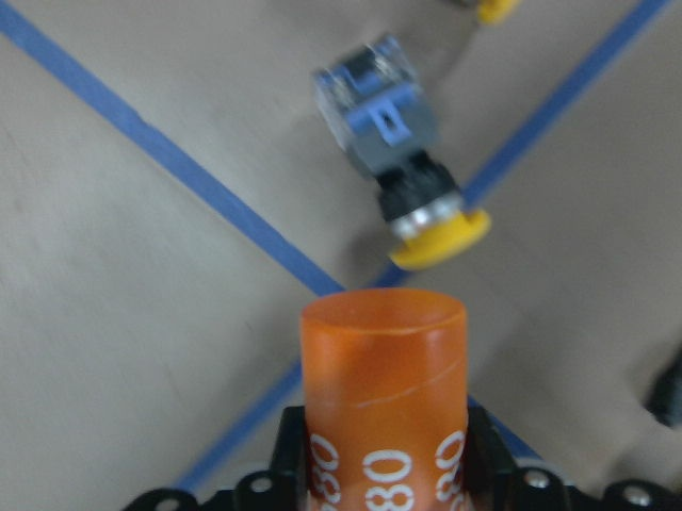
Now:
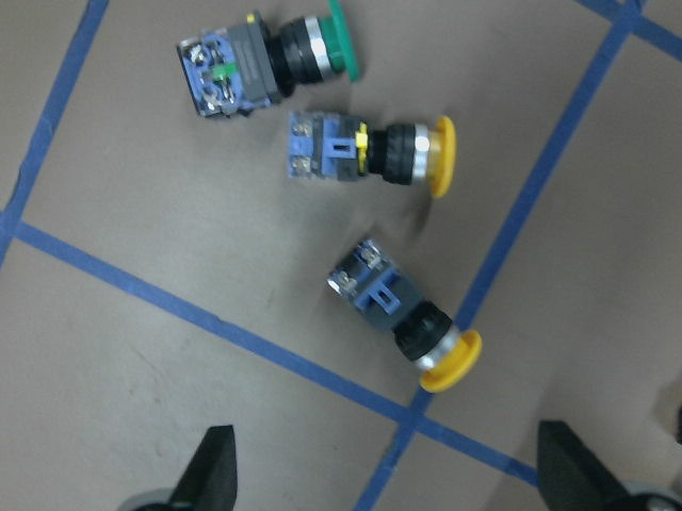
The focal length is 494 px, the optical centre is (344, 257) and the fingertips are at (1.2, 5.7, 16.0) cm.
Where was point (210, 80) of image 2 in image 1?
out of view
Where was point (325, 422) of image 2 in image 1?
[246, 290]
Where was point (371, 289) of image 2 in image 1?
[374, 106]
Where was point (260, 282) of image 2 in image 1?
[211, 84]
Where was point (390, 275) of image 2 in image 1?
[406, 95]
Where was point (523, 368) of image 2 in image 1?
[508, 282]
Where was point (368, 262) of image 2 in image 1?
[381, 66]
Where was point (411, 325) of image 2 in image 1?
[406, 172]
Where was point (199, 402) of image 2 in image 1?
[78, 222]
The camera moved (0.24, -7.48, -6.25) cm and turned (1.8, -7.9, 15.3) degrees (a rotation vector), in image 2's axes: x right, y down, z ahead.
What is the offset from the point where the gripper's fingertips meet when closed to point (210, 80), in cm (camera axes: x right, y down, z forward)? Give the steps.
Match in image 1: out of view, so can't triangulate
Depth: about 22.5 cm
Right of the camera = (x - centre x) * depth / focal length = (210 - 344) * 22.5 / 494 = -6.1 cm
Down from the camera = (y - centre y) * depth / focal length = (80 - 257) * 22.5 / 494 = -8.1 cm
From the fingertips = (right, down, depth) - fingertips = (-6.1, -8.1, 22.5) - (1.2, 5.7, 16.0) = (-7.3, -13.8, 6.5) cm
If I closed now, would that point be between the fingertips? no
